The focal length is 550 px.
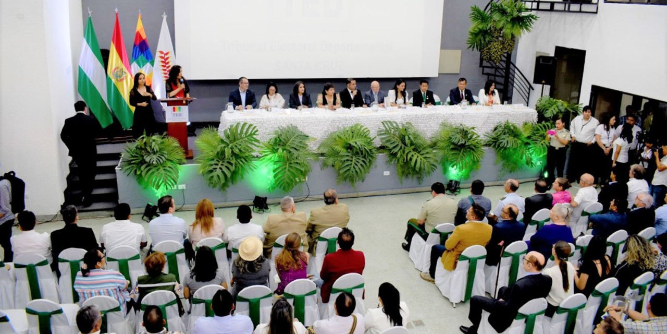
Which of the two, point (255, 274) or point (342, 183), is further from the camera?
point (342, 183)

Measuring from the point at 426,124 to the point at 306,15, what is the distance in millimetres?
3994

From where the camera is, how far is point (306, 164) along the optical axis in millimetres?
8609

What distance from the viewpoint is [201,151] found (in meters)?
8.56

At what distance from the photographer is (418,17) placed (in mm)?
12523

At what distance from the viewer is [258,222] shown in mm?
8094

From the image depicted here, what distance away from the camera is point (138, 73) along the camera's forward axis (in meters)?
8.52

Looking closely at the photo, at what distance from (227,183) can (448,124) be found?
396 cm

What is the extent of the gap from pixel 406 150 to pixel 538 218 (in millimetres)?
2866

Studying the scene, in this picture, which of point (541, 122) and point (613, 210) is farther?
point (541, 122)

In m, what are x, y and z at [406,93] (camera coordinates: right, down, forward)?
(1.46, -1.46, 10.92)

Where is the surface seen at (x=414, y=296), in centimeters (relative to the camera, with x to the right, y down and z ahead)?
(92, 147, 626)

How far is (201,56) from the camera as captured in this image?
1134 centimetres

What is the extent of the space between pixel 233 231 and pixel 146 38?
625cm

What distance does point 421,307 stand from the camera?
6023 millimetres

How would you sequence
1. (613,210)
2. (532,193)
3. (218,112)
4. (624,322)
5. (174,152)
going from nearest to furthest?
1. (624,322)
2. (613,210)
3. (174,152)
4. (532,193)
5. (218,112)

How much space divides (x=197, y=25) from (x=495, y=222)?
24.1 feet

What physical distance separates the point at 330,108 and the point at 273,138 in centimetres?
144

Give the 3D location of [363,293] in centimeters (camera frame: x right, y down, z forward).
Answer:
(31, 130, 567)

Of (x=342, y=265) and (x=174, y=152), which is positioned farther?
(x=174, y=152)

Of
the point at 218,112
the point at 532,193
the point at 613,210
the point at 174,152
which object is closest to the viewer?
the point at 613,210

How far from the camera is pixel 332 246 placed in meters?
6.21

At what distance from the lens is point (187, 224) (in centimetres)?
788
